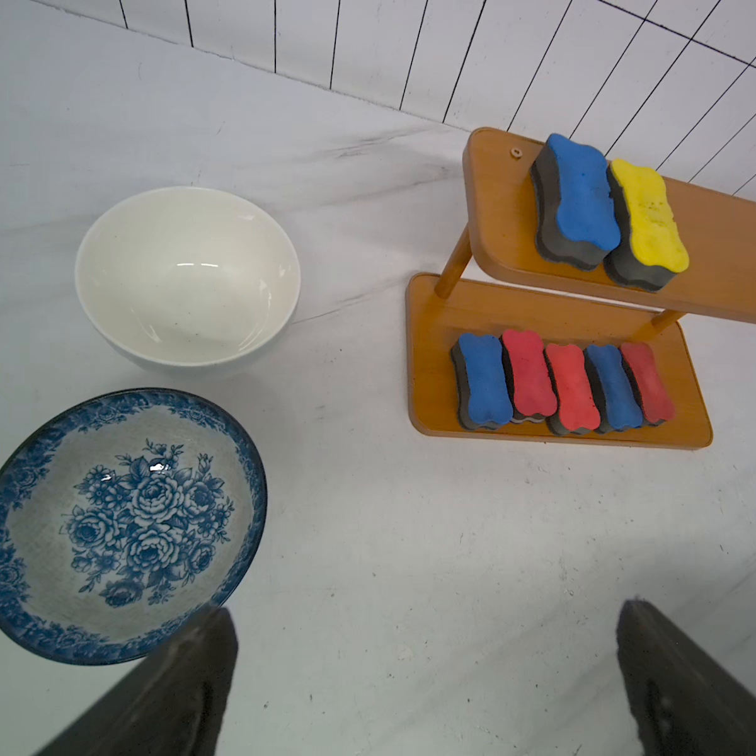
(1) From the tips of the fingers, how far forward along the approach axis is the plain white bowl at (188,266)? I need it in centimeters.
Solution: 23.9 centimeters
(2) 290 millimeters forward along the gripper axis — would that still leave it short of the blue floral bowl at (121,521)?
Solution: no
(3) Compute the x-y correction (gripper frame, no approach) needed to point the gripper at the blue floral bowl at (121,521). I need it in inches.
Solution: 6.4 inches to the left, then 3.3 inches down
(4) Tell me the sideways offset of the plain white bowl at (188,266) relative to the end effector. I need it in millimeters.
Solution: 158 millimeters to the left
